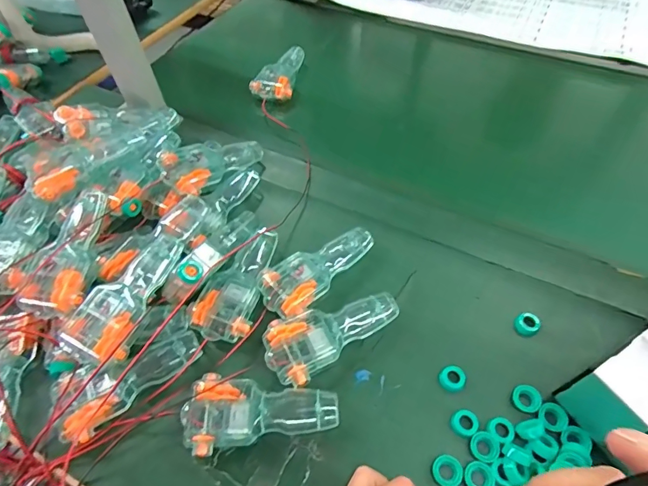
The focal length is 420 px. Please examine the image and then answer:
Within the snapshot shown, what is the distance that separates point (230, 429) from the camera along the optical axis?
1.088 feet

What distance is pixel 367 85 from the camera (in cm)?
114.6

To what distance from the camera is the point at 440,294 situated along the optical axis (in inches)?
16.75

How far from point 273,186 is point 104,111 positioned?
0.236 metres

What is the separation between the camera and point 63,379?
13.84 inches

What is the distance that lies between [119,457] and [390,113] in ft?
3.602

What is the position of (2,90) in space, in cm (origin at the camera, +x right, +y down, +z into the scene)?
(-43.9, -20.8, 57.2)

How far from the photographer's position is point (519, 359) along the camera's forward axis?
384 mm

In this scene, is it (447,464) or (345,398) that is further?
(345,398)

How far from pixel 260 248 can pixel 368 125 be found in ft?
2.991

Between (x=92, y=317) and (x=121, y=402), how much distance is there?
0.247ft

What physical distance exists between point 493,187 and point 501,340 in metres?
1.121

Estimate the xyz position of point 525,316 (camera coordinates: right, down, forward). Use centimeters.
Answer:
(19.2, 6.9, 39.8)

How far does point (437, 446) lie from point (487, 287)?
0.549 ft

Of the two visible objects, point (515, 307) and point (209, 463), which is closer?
point (209, 463)

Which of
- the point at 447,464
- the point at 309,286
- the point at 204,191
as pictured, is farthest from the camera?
the point at 204,191

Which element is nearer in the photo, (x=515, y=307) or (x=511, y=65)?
(x=515, y=307)

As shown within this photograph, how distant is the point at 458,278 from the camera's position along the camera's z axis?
1.433 ft

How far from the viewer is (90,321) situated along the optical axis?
35.6 cm

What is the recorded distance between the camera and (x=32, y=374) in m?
0.378

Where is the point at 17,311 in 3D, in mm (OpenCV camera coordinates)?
(-282, 63, 385)

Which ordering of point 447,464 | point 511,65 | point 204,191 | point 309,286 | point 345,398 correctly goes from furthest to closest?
point 511,65
point 204,191
point 309,286
point 345,398
point 447,464

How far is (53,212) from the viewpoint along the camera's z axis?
448 millimetres
